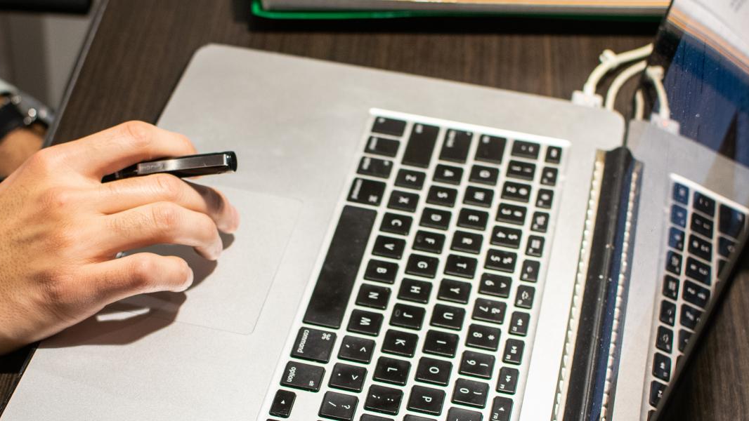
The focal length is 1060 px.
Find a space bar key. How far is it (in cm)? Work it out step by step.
Location: (340, 267)
Edges: (319, 325), (361, 208)
Size in the image = √((361 - 319)² + (325 - 208)²) = 124 px
Physical size ≈ 8.0 cm
Distance from the camera = focal length × physical size / size in the image = 1060 × 8.0 / 124 = 68.4 cm
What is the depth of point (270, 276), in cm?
68.4
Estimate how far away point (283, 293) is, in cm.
67.5
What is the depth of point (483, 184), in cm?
72.5
